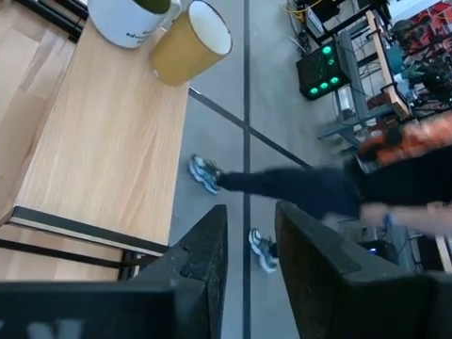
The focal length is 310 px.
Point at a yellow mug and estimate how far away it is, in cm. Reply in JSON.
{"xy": [194, 45], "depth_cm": 45.2}
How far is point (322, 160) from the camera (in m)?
3.21
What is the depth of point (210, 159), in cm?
202.5
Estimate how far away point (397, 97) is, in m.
2.81
